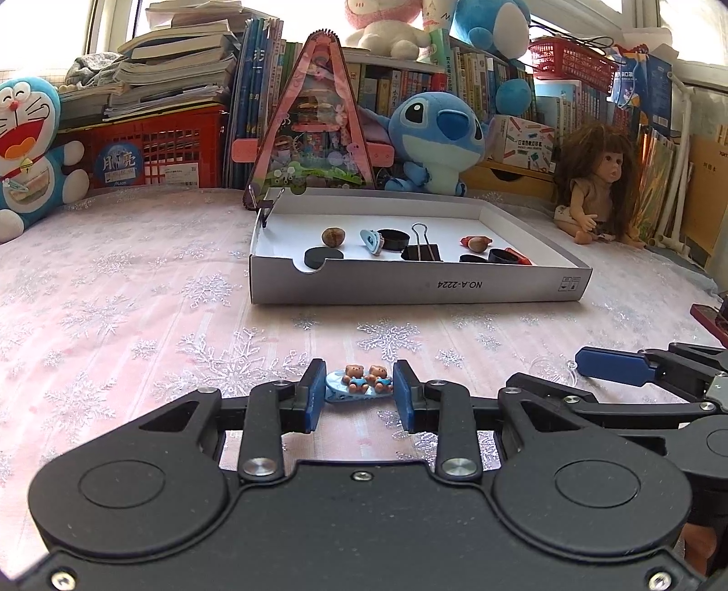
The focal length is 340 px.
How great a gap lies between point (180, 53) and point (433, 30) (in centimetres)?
46.0

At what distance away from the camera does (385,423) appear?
5.94 inches

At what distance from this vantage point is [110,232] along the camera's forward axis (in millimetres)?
310

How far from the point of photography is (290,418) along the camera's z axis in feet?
0.314

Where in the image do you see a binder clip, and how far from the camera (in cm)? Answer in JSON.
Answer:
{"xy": [421, 248], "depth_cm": 30.6}

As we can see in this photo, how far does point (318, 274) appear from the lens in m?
0.215

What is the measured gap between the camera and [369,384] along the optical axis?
0.153m

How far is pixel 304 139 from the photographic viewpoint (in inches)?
16.68

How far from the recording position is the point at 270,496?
0.051 m

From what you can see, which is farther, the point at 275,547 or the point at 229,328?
the point at 229,328

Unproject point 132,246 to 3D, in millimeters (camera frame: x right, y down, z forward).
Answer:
(-231, -40, 285)

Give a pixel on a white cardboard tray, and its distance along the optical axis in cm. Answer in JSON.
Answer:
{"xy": [410, 284], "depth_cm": 23.3}

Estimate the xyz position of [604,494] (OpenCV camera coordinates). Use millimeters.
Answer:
(45, 39, 42)

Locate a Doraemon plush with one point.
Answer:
[27,150]

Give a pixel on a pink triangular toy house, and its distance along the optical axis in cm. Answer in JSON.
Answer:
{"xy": [314, 123], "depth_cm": 41.7}

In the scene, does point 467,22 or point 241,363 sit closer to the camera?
point 241,363

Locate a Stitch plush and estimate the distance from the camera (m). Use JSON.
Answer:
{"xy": [439, 137], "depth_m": 0.427}

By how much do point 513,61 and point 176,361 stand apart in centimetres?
79.4

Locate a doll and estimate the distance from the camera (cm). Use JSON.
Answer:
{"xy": [596, 182], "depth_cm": 50.2}

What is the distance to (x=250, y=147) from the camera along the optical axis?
1.430ft

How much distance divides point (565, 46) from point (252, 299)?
79.9 cm

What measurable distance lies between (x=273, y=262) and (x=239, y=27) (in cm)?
50.3

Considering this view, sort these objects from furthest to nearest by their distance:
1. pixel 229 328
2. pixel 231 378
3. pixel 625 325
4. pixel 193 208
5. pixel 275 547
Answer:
pixel 193 208 > pixel 625 325 > pixel 229 328 > pixel 231 378 > pixel 275 547
